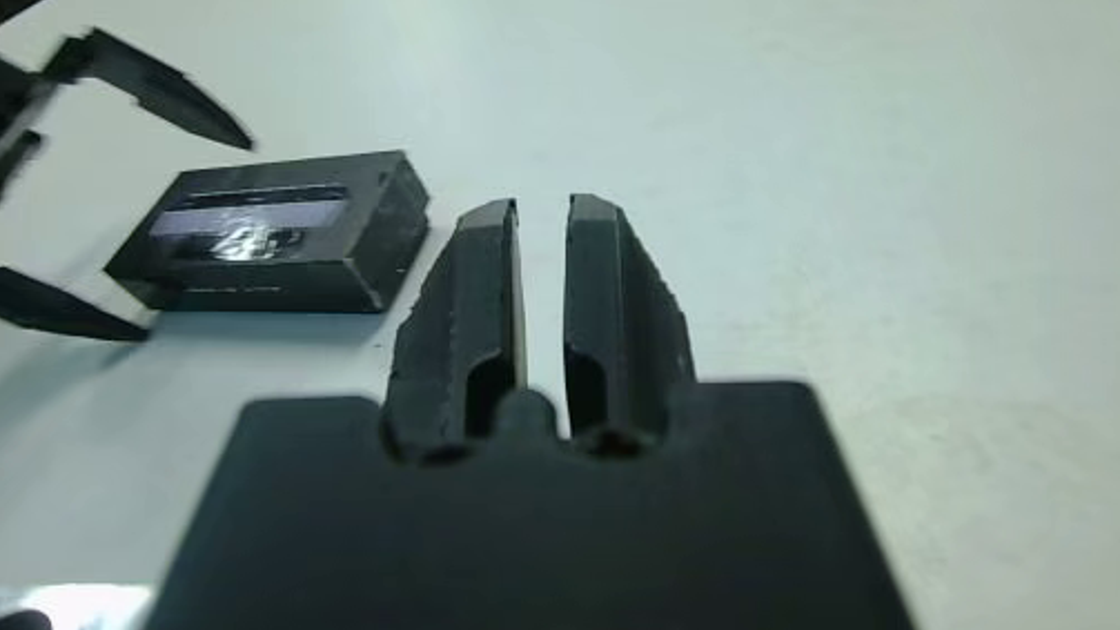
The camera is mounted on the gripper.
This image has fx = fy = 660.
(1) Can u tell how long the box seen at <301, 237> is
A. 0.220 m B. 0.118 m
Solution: B. 0.118 m
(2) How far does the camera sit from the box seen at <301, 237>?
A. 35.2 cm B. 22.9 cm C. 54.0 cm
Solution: B. 22.9 cm
